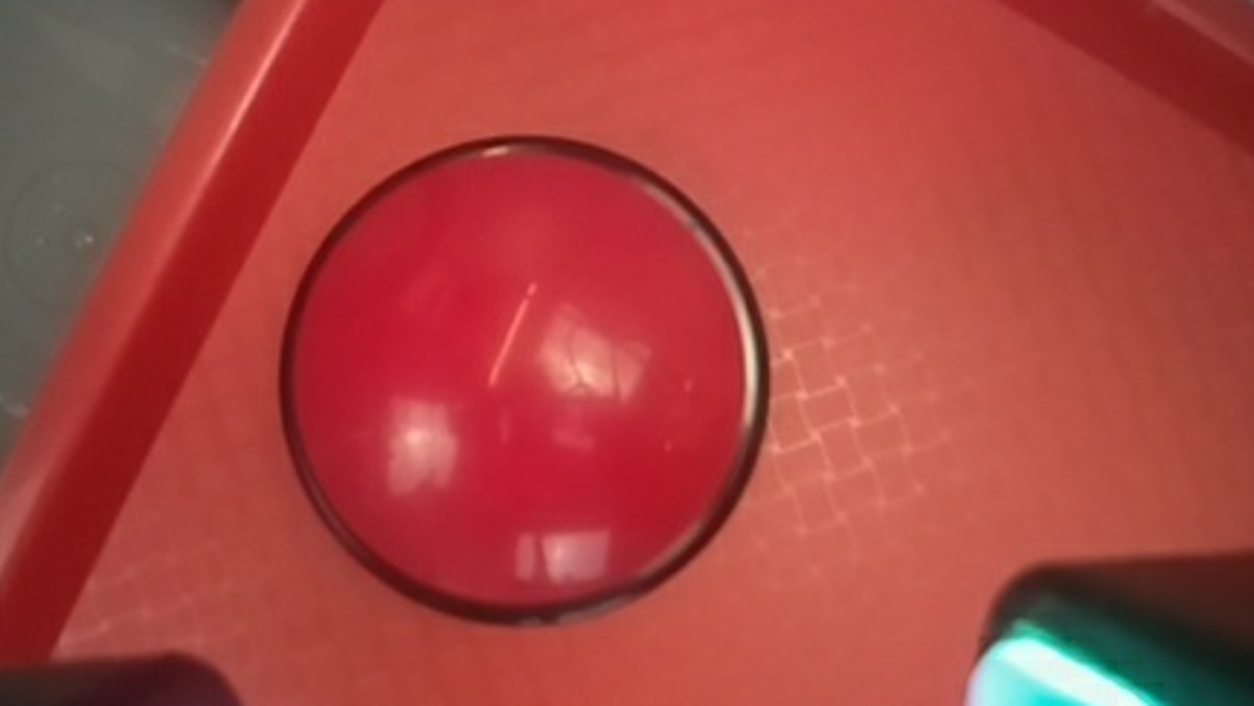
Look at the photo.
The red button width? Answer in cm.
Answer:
approx. 7.6 centimeters
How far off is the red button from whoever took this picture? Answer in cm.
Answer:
approx. 14.7 centimeters
